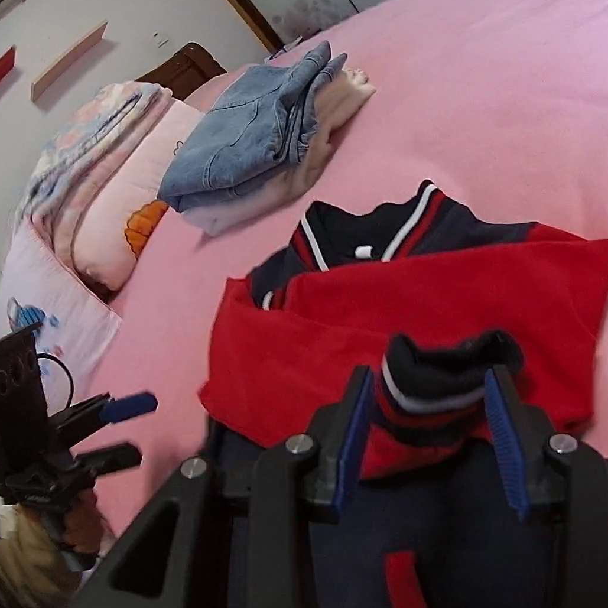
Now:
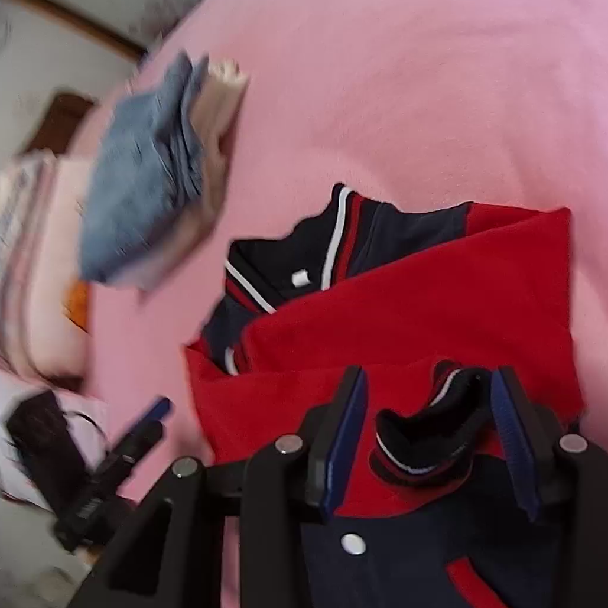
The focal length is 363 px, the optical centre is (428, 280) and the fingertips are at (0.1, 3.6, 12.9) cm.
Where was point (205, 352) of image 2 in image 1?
[247, 286]
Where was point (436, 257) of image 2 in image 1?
[493, 255]
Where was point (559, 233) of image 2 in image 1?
[607, 260]
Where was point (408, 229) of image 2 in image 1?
[476, 228]
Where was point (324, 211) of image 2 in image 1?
[406, 202]
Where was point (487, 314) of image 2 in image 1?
[524, 309]
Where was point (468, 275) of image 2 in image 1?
[517, 274]
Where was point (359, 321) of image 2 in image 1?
[404, 293]
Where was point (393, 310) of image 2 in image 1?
[439, 290]
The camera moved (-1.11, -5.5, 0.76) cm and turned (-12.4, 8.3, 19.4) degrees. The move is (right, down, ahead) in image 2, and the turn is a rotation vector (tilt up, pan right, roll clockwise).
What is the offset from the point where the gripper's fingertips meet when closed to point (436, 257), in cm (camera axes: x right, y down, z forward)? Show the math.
Match in image 1: (493, 255)
Lens distortion: small
Without the rotation = (493, 255) rotated by (12.4, -8.3, -19.4) degrees = (416, 164)
Parallax in y = 164 - 257 = -93 px
Pixels from centre = 164 - 280 = -116 px
Depth = (focal length * move down - pixels from centre * move ahead) / parallax = (363 * (-5.5) - (-116) * 0.76) / (-93) = (-1996.5 - (-88.16)) / (-93) = -1908.34 / (-93) = 20.5 cm
Right of the camera = (x - centre x) * depth / focal length = (436 - 428) * 20.5 / 363 = 0.5 cm
Down from the camera = (y - centre y) * depth / focal length = (257 - 280) * 20.5 / 363 = -1.3 cm
Offset = (right, down, depth) - fingertips = (0.5, -1.3, 20.5) - (0.1, 3.6, 12.9) = (0.4, -4.9, 7.6) cm
Would closing now pinch that exact spot? no
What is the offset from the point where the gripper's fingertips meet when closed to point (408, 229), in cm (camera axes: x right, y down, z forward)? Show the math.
Match in image 1: (476, 228)
Lens distortion: small
Without the rotation = (476, 228) rotated by (12.4, -8.3, -19.4) degrees = (390, 141)
Parallax in y = 141 - 229 = -88 px
Pixels from centre = 141 - 280 = -139 px
Depth = (focal length * move down - pixels from centre * move ahead) / parallax = (363 * (-5.5) - (-139) * 0.76) / (-88) = (-1996.5 - (-105.64)) / (-88) = -1890.86 / (-88) = 21.5 cm
Right of the camera = (x - centre x) * depth / focal length = (408 - 428) * 21.5 / 363 = -1.2 cm
Down from the camera = (y - centre y) * depth / focal length = (229 - 280) * 21.5 / 363 = -3.0 cm
Offset = (right, down, depth) - fingertips = (-1.2, -3.0, 21.5) - (0.1, 3.6, 12.9) = (-1.3, -6.6, 8.6) cm
Would closing now pinch that exact spot? no
